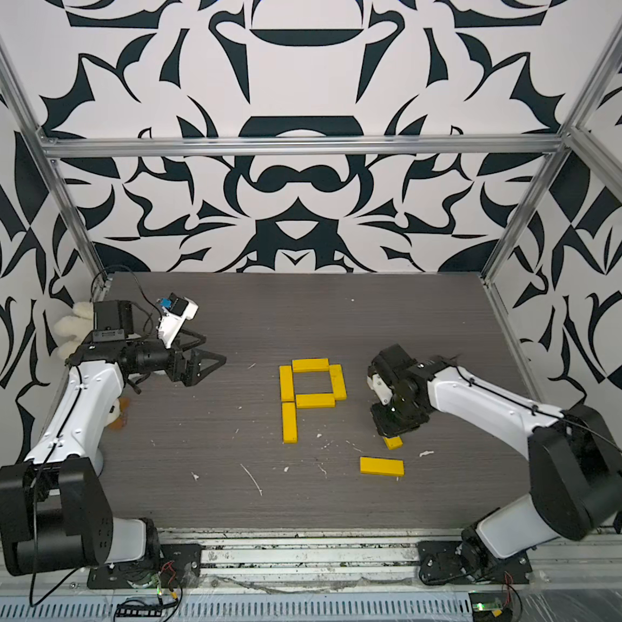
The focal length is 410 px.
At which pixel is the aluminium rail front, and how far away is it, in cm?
(303, 562), 76.6 cm
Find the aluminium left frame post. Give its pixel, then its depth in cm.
(96, 271), 123.3 cm
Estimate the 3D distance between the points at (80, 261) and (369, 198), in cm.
82.9
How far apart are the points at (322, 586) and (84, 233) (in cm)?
101.9
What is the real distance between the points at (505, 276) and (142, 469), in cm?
112.2
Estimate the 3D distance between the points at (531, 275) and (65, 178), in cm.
122.6
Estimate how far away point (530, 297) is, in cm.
108.3
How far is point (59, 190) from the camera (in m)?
1.01
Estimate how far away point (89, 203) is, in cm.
107.0
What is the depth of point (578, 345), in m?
0.92
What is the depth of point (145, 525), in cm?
66.7
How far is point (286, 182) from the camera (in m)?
1.04
